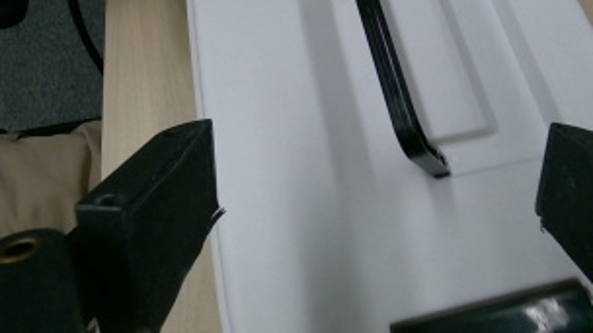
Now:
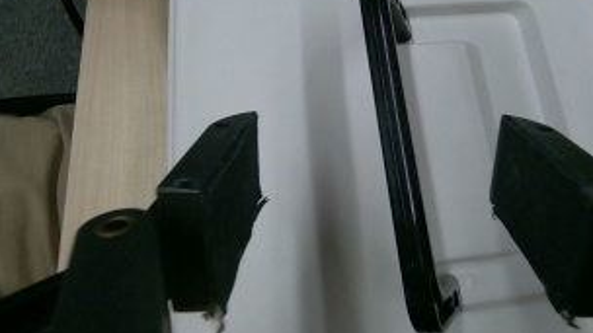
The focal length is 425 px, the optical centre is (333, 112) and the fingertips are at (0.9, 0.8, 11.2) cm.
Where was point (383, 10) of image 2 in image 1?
out of view
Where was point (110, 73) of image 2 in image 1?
[131, 75]
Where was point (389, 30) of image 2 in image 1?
out of view
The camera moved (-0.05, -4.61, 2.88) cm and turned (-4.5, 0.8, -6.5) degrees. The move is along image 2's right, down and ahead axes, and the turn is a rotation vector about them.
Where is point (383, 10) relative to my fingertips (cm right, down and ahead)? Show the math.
Match in image 1: out of view, so can't triangulate
Depth ≈ 13.6 cm
Right of the camera = (x − centre x) × depth ÷ focal length = (383 − 333) × 13.6 ÷ 425 = 1.6 cm
Down from the camera = (y − centre y) × depth ÷ focal length = (10 − 112) × 13.6 ÷ 425 = -3.3 cm
From the fingertips = (right, down, depth) − fingertips = (1.6, -3.3, 13.6) − (0.9, 0.8, 11.2) = (0.7, -4.1, 2.4) cm
Between the fingers? no
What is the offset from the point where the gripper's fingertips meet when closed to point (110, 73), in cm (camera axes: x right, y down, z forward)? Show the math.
Match in image 1: (131, 75)
Lens distortion: small
With the camera's turn undone = (131, 75) rotated by (4.5, -0.8, 6.5) degrees = (129, 17)
Disparity in y = 17 − 73 = -56 px
Pixels from centre = 17 − 112 = -95 px
Depth = (focal length × move down − pixels from centre × move ahead) ÷ disparity = (425 × (-4.61) − (-95) × 2.88) ÷ (-56) = (-1959.25 − (-273.6)) ÷ (-56) = -1685.65 ÷ (-56) = 30.1 cm
Right of the camera ≈ -15.9 cm
Down from the camera ≈ -2.8 cm
From the fingertips = (right, down, depth) − fingertips = (-15.9, -2.8, 30.1) − (0.9, 0.8, 11.2) = (-16.8, -3.6, 18.9) cm
Between the fingers? no
